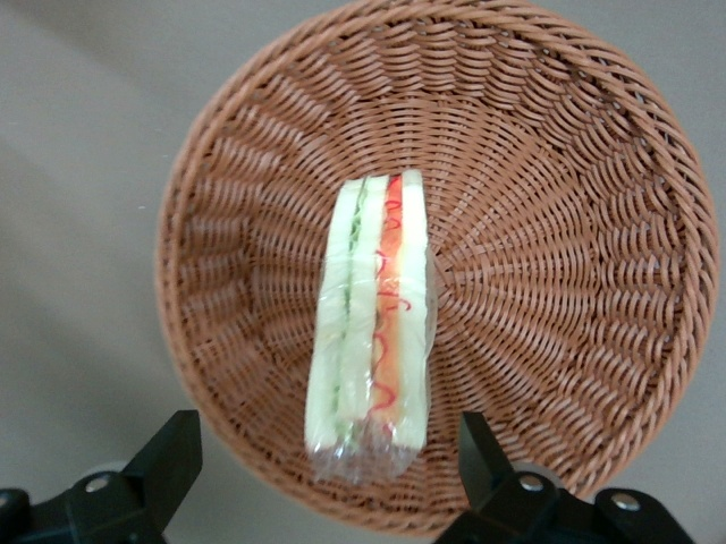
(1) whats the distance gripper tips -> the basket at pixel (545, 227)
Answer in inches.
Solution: 6.7
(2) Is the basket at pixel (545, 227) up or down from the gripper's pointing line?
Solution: up
